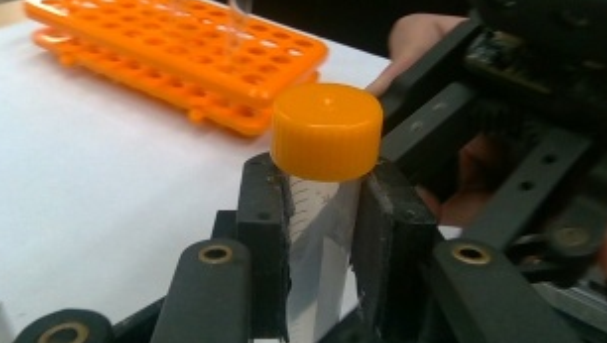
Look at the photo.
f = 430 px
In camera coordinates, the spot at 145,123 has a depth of 32.7 cm.
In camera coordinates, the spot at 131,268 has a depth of 22.5 cm.
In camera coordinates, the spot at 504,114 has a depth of 13.5 cm.
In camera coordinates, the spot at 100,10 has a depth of 36.1 cm.
